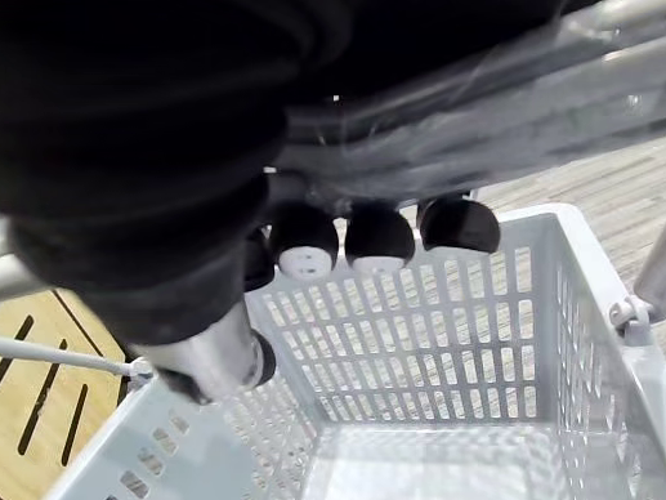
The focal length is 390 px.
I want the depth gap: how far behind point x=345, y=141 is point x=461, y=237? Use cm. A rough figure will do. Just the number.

3

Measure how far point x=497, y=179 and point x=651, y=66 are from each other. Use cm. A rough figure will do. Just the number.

3

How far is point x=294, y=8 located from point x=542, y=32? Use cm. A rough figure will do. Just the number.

4

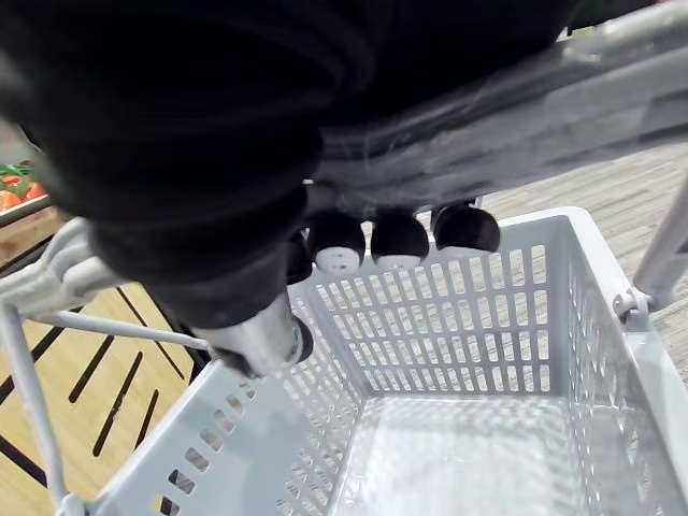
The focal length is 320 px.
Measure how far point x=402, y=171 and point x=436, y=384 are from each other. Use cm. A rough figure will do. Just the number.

33

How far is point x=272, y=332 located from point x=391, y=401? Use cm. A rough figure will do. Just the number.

34

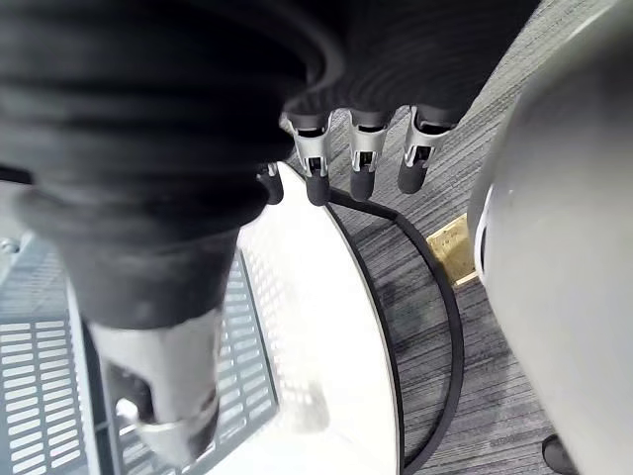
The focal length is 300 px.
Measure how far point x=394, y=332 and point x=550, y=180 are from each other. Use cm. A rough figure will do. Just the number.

57

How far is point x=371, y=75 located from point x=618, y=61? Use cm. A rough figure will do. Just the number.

9

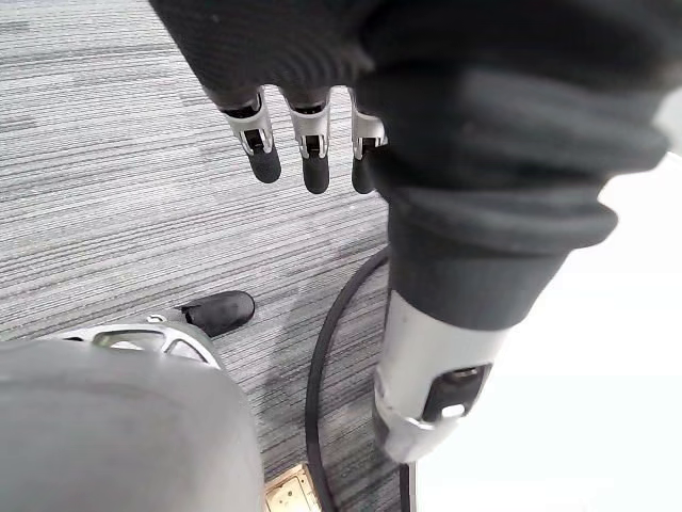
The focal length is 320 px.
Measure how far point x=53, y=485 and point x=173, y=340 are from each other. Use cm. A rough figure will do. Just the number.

15

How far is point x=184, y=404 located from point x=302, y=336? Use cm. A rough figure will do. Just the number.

43

